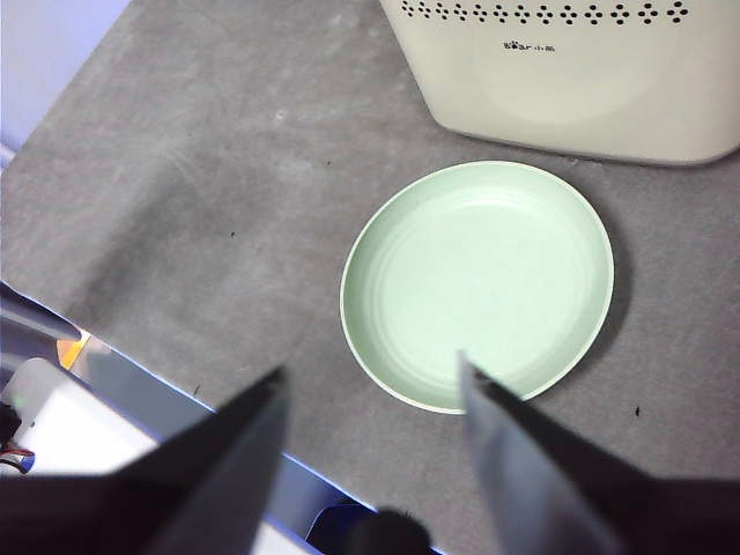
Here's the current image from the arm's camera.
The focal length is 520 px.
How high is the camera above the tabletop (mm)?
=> 358
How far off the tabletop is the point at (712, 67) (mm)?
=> 107
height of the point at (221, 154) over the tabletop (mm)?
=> 0
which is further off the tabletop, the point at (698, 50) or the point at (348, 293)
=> point at (698, 50)
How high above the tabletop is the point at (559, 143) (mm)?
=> 27
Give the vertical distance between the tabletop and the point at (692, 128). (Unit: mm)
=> 56
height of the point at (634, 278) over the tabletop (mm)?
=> 0
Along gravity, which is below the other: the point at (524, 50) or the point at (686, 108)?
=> point at (686, 108)
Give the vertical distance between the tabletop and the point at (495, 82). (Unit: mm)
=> 87
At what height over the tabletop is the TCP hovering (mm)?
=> 236
